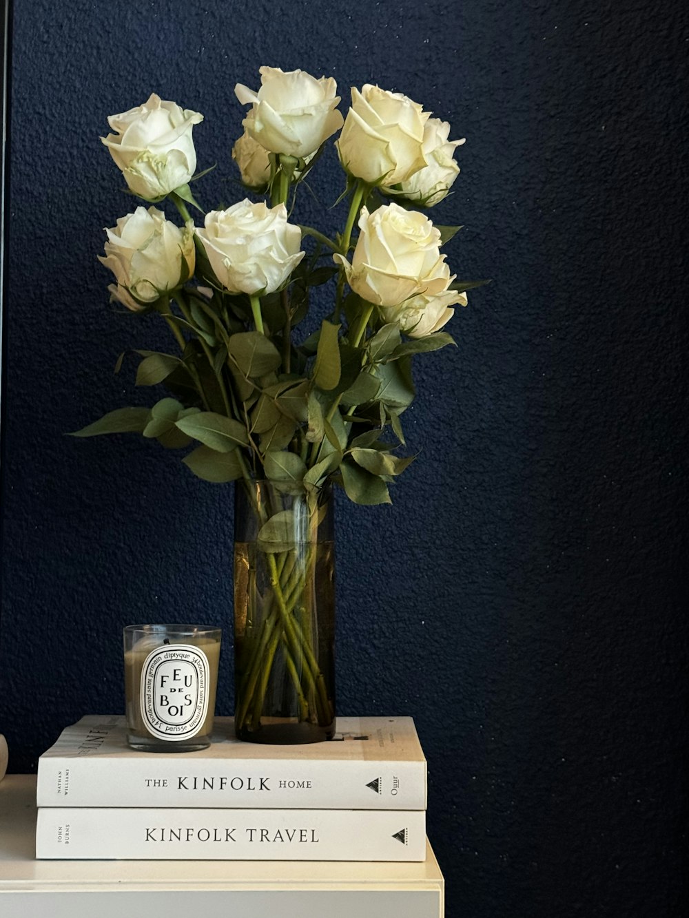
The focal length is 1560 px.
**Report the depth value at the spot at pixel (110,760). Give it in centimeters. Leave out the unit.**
115.4

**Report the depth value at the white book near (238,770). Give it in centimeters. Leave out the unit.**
115.3

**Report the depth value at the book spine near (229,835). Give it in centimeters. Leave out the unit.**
115.3

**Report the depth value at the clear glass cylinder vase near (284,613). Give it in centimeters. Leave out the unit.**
120.4

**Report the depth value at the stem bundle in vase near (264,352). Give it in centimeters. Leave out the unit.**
119.2

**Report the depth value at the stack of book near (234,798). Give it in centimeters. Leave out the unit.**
115.2

